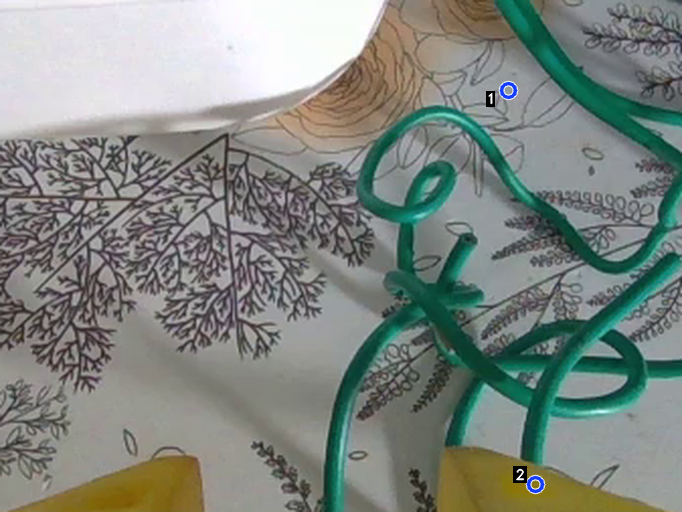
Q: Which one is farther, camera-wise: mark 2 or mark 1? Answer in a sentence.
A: Looking at mark 2 and mark 1, the one further back is mark 1.
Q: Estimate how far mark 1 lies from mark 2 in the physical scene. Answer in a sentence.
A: The Euclidean distance from mark 2 to mark 1 measures 11cm.
